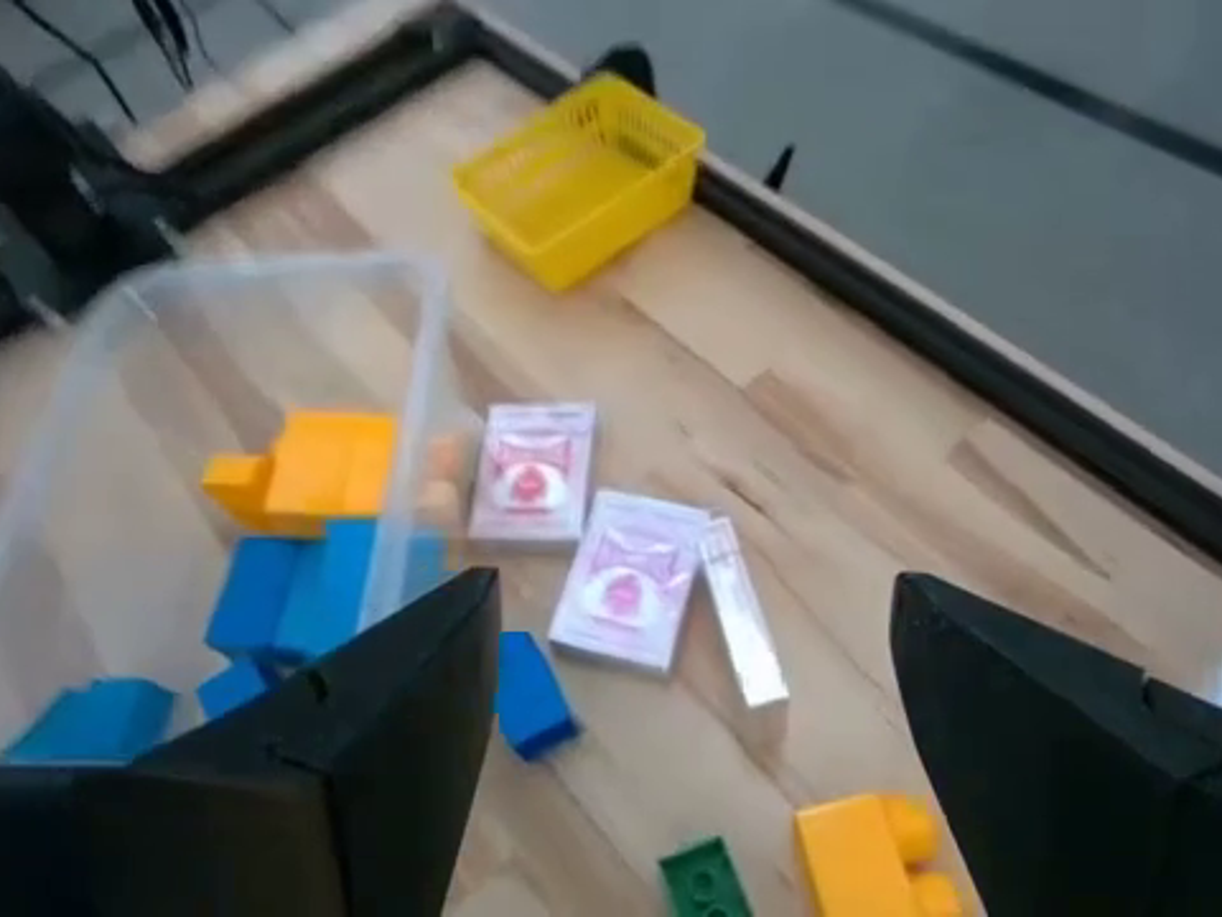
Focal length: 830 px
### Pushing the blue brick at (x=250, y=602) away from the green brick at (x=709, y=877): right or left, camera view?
left

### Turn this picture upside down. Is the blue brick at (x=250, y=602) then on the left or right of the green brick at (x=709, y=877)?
right

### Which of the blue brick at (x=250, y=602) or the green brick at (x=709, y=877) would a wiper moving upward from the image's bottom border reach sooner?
the green brick

